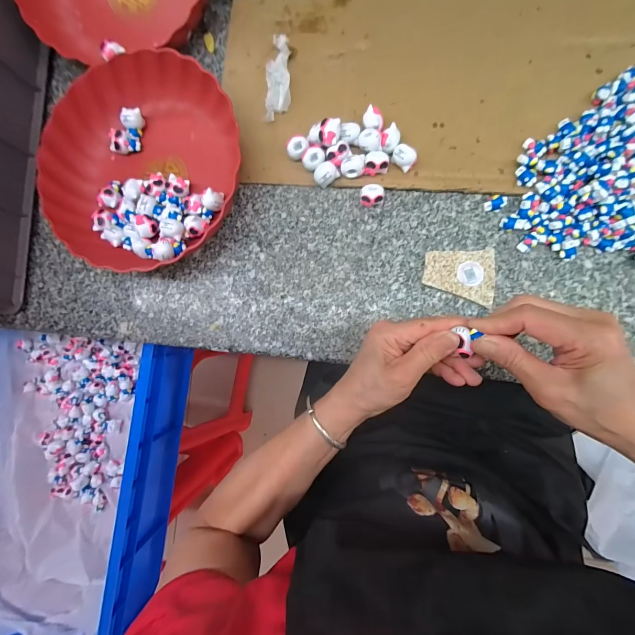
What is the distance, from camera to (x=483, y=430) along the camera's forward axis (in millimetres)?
394

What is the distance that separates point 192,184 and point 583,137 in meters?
0.42

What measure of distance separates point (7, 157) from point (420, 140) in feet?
1.64

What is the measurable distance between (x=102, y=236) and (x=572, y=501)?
662mm

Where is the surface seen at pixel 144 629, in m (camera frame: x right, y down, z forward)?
(-0.110, 0.199, 0.196)

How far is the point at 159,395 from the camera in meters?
0.54

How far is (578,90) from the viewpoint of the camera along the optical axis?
1.057 ft

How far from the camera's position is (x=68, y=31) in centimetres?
39.1

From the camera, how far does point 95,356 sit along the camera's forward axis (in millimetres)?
597

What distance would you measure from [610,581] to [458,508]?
112 millimetres

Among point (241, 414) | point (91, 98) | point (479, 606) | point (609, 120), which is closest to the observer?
point (479, 606)

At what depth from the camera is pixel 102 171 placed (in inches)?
15.78

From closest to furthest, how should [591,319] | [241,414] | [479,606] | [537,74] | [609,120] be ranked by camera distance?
[479,606] → [591,319] → [609,120] → [537,74] → [241,414]

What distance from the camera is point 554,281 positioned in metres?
0.32

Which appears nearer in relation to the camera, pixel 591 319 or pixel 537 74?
pixel 591 319

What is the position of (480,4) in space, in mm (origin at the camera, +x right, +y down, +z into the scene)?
(180, -345, 339)

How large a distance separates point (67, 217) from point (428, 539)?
49.4cm

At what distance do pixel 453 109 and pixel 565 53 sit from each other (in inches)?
4.95

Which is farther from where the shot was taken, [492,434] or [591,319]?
[492,434]

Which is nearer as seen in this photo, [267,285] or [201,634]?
[201,634]

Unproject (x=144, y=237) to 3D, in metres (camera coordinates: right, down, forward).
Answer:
(-0.200, -0.093, 0.357)

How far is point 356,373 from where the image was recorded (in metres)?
0.27

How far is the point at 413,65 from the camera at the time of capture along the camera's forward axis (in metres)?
0.35
